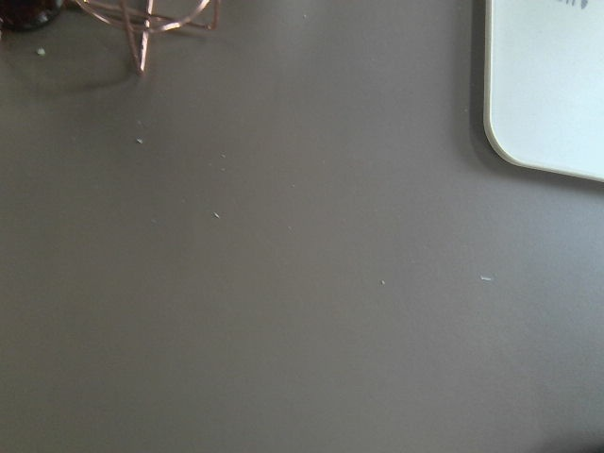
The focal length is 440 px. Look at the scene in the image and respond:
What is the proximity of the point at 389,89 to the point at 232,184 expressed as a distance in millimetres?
145

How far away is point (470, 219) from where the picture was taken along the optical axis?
0.345 m

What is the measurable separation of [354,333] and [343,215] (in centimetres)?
8.4

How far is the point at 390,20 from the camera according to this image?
1.152 feet

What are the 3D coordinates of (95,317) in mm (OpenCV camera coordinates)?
(-128, 55, 272)

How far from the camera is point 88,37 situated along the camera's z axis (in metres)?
0.294

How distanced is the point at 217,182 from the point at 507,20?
28.6 cm

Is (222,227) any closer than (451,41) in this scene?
Yes

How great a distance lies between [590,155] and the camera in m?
0.377

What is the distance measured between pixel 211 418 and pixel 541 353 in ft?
0.839

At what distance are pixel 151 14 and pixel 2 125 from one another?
121mm

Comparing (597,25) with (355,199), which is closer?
(355,199)

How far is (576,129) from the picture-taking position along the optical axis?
376mm

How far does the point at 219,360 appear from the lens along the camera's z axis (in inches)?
11.18

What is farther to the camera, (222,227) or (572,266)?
(572,266)

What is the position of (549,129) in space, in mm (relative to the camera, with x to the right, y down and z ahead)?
(208, -84, 369)

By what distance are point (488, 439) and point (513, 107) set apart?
0.262 metres

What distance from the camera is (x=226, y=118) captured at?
12.09 inches

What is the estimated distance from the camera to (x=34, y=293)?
0.267 m

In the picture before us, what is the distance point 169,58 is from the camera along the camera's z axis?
305 millimetres

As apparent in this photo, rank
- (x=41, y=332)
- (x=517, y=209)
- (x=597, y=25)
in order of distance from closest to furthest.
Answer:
(x=41, y=332) < (x=517, y=209) < (x=597, y=25)

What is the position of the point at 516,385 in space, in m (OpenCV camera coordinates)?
(0.165, 0.120, 0.336)

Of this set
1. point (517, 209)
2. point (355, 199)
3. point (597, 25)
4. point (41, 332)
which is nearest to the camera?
point (41, 332)
